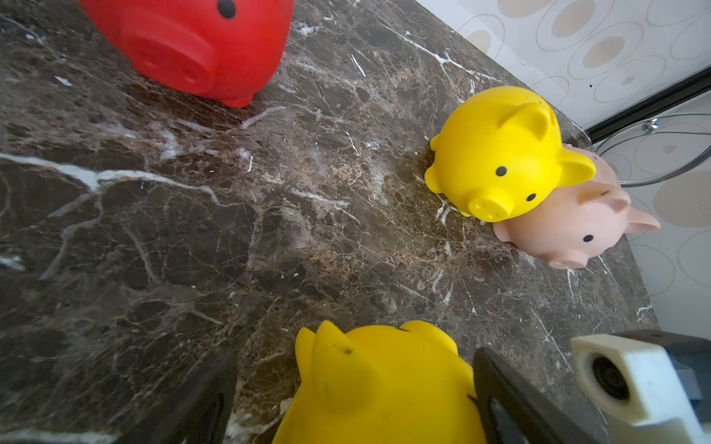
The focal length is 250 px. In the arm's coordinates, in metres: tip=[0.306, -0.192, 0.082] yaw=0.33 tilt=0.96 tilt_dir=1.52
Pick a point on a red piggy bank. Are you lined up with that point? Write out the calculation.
Red piggy bank: pixel (208, 47)
Going straight down, the gripper lands at: (296, 350)
Gap right in the picture ~ -0.074 m
Gap up in the picture ~ 0.127 m
Picture right, in the arm's axes = (cos(yaw), sin(yaw)) = (cos(0.33), sin(0.33)) = (0.946, 0.324)
Picture up, in the arm's axes = (-sin(yaw), cos(yaw)) = (-0.324, 0.946)
Move = gap right * picture right + gap up * picture up = -0.074 * (0.946, 0.324) + 0.127 * (-0.324, 0.946) = (-0.111, 0.096) m
Goal = tip + move = (0.306, -0.192) + (-0.111, 0.096) = (0.195, -0.096) m
Length of the move = sqrt((-0.111)**2 + 0.096**2) = 0.147 m
Lined up (within 0.02 m)? 0.147 >= 0.02, so no
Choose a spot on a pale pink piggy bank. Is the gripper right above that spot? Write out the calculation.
Pale pink piggy bank: pixel (583, 218)
Going straight down, the gripper lands at: (296, 350)
Gap right in the picture ~ 0.228 m
Gap up in the picture ~ 0.098 m
Picture right, in the arm's axes = (cos(yaw), sin(yaw)) = (cos(0.33), sin(0.33)) = (0.946, 0.324)
Picture up, in the arm's axes = (-sin(yaw), cos(yaw)) = (-0.324, 0.946)
Move = gap right * picture right + gap up * picture up = 0.228 * (0.946, 0.324) + 0.098 * (-0.324, 0.946) = (0.184, 0.167) m
Goal = tip + move = (0.306, -0.192) + (0.184, 0.167) = (0.490, -0.025) m
Length of the move = sqrt(0.184**2 + 0.167**2) = 0.248 m
Lined up (within 0.02 m)? 0.248 >= 0.02, so no
